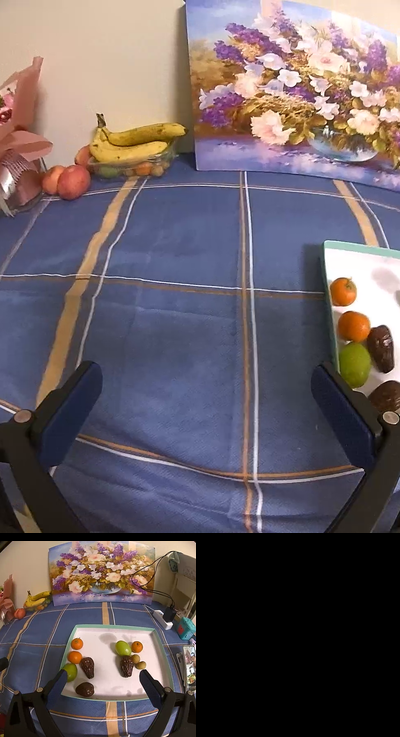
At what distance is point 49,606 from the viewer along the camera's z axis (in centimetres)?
50.6

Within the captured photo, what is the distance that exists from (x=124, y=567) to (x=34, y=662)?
1.886ft

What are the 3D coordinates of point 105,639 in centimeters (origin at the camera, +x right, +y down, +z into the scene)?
(2.5, 0.1, 30.4)

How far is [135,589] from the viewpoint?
0.427 meters

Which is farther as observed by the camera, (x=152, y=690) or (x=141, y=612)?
(x=141, y=612)

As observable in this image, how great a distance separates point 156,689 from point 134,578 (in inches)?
20.29

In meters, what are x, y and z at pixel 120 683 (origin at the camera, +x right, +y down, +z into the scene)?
(0.055, 0.109, 0.207)

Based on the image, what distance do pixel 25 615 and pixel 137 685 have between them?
72.2 centimetres

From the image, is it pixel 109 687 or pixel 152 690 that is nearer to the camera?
pixel 152 690

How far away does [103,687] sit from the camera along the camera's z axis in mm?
203

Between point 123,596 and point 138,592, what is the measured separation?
9.1 cm

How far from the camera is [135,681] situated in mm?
205

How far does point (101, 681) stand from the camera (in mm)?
213

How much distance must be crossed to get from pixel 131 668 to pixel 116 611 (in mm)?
283

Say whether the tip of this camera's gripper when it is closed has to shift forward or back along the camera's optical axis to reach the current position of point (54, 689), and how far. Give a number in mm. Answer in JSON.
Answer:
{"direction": "back", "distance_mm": 55}

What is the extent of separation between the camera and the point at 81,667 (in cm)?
22.2

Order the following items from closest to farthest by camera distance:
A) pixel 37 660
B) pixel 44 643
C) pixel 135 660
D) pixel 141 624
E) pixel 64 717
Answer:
pixel 64 717, pixel 135 660, pixel 37 660, pixel 44 643, pixel 141 624

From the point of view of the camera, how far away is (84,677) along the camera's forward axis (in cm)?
22.1

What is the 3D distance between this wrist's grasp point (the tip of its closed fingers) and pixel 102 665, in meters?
0.118

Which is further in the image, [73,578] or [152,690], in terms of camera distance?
[73,578]

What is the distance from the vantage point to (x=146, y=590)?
41.9 cm

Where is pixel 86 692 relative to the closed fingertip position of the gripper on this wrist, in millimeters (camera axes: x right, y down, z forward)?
(-34, 70, 46)

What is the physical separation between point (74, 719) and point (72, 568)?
600mm

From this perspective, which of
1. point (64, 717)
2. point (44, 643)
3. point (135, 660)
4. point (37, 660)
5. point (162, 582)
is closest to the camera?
point (64, 717)

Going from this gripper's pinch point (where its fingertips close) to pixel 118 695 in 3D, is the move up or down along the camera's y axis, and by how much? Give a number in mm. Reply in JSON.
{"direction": "down", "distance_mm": 91}

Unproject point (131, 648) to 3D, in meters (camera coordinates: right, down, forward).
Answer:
(0.099, 0.027, 0.264)

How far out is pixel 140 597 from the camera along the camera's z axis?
45.1cm
